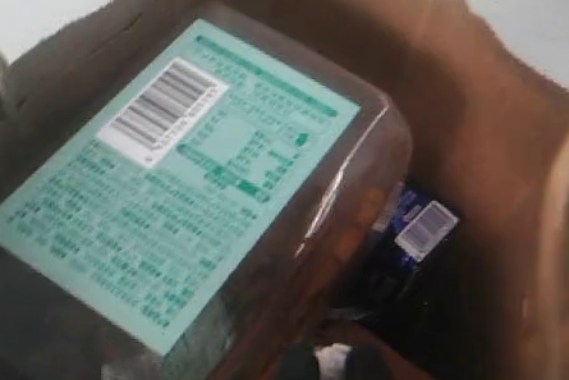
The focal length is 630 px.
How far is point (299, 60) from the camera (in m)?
0.168
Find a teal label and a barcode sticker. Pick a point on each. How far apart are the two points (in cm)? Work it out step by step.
Teal label: pixel (145, 211), depth: about 14.0 cm
Barcode sticker: pixel (182, 94), depth: about 15.6 cm
Offset across the image: about 3.0 cm
Depth offset = 15.6 - 14.0 = 1.6 cm
Total distance = sqrt(offset across the image^2 + depth offset^2) = sqrt(3.0^2 + 1.6^2) = 3.4 cm
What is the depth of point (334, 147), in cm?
15.6
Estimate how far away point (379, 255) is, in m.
0.242
